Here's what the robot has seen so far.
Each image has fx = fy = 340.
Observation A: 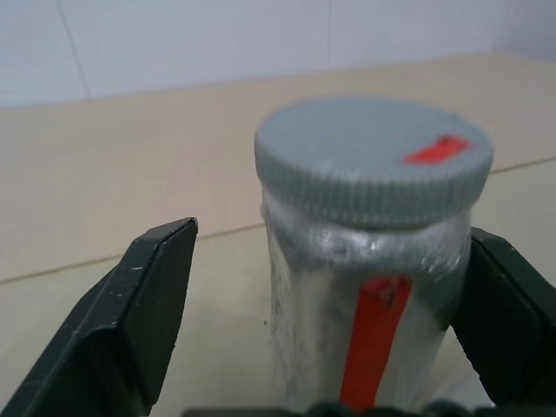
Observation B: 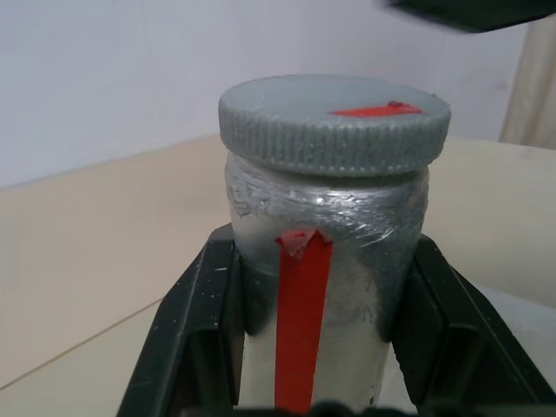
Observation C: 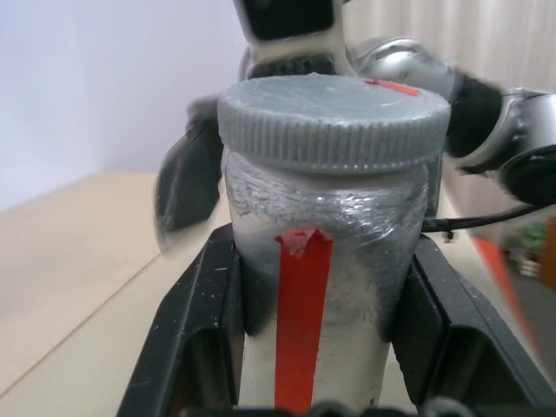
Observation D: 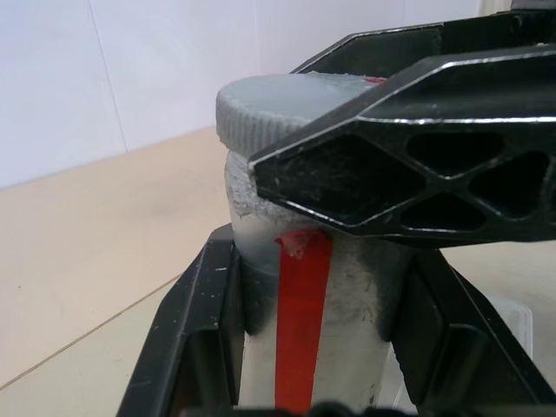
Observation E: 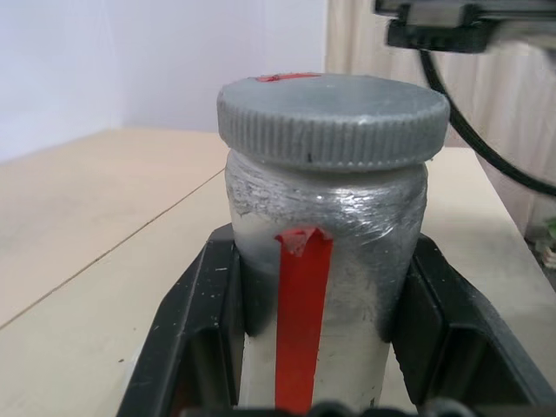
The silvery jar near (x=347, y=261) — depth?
6.2 cm

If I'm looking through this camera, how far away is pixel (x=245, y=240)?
6.9 cm

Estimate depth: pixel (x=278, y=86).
7.1 cm

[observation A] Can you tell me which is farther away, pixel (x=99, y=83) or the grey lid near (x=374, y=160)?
Pixel (x=99, y=83)

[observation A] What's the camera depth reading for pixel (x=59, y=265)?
18.3 cm

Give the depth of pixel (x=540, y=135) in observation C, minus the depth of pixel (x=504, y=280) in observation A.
16.7 cm

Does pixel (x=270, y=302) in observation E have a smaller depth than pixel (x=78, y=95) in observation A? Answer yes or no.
Yes

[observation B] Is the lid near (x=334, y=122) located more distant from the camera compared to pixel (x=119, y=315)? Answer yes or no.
No

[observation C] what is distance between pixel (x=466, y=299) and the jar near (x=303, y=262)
3.2 cm

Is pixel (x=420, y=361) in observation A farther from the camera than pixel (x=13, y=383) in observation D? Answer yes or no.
No

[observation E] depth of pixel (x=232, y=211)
7.0 cm

